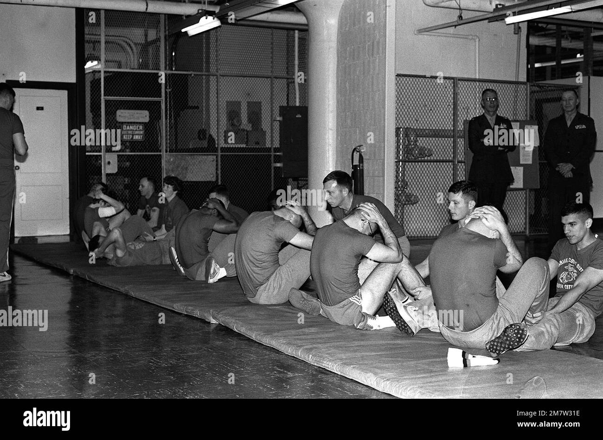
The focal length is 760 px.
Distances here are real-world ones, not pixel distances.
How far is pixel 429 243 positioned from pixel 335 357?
797 cm

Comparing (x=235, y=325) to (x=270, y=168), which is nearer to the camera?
(x=235, y=325)

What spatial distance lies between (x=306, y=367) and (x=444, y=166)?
8.88m

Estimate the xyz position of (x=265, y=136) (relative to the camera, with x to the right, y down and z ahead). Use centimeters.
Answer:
(-73, -169, 1535)

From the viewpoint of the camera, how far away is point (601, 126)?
1537 cm

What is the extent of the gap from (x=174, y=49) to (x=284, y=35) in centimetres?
241

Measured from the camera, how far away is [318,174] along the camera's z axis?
11.5 metres

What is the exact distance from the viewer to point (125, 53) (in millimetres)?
13977

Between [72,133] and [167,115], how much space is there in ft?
5.78

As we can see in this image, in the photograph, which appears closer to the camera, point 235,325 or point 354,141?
point 235,325

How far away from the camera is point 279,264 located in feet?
23.9

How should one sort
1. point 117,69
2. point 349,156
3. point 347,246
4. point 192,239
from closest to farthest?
point 347,246
point 192,239
point 349,156
point 117,69

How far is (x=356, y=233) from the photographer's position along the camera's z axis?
5.80 metres

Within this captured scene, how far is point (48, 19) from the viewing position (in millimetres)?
13625

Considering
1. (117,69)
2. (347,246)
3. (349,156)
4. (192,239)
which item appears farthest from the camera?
(117,69)

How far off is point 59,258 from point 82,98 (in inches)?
165

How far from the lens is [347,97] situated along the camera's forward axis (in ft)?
37.4

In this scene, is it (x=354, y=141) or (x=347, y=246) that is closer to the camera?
(x=347, y=246)

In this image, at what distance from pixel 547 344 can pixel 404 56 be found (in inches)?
342

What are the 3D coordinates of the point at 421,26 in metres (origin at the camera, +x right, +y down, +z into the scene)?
(2.10, -3.38, 13.31)

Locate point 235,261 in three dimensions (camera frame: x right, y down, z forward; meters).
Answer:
(-0.61, 0.39, 7.05)

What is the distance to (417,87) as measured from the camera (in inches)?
510

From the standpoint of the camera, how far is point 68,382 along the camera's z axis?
484 cm
